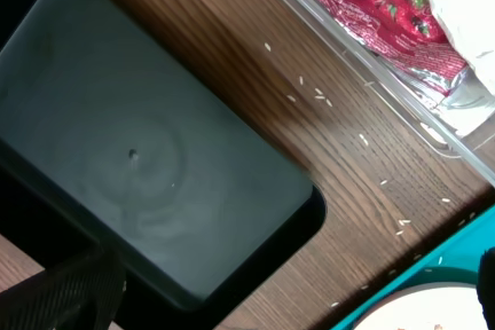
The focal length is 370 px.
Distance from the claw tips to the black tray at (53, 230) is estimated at 0.291 m.
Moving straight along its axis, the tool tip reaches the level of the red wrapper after 0.173 m.
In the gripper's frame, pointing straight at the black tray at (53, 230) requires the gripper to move down.
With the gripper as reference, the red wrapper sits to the right.
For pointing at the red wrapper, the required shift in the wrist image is up.
